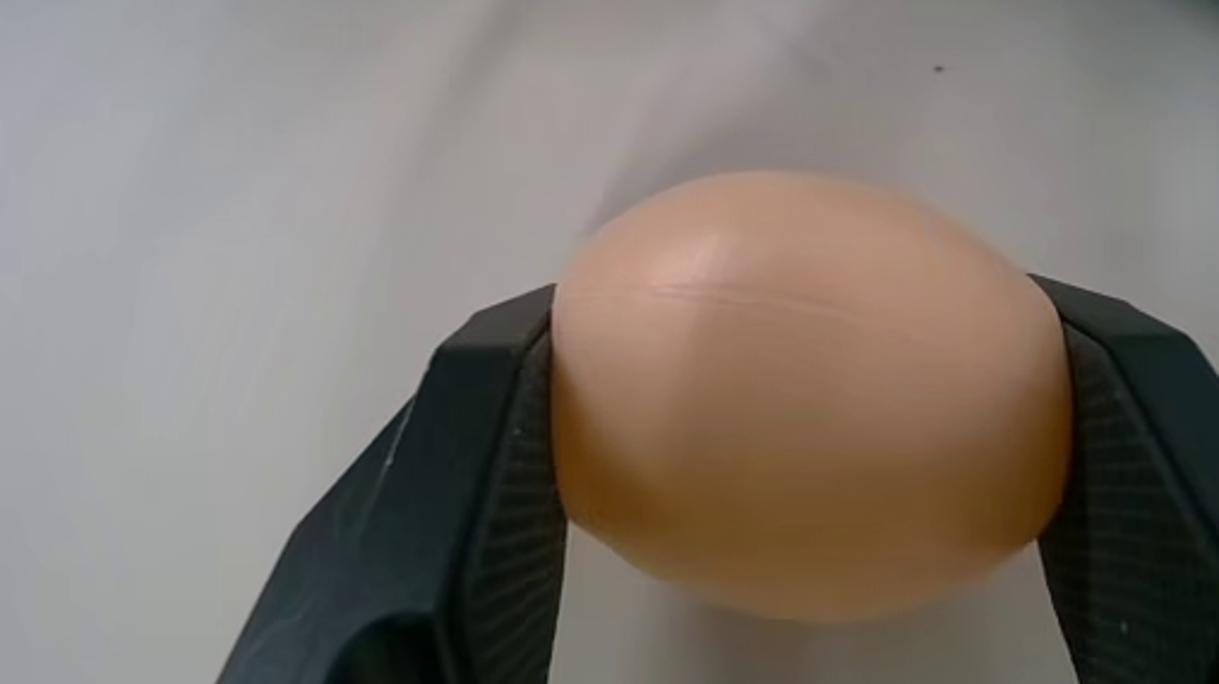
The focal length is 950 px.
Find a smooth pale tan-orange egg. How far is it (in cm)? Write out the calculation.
Position in the image: (812, 385)
Opposite edges: (553, 397), (1069, 397)
Span in the image = 1069 - 553 = 516 px
Physical span ~ 4.3 cm
Distance from the camera = focal length * physical span / span in the image = 950 * 4.3 / 516 = 7.9 cm
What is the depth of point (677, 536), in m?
0.078
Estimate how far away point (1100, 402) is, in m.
0.075
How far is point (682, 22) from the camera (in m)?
0.142
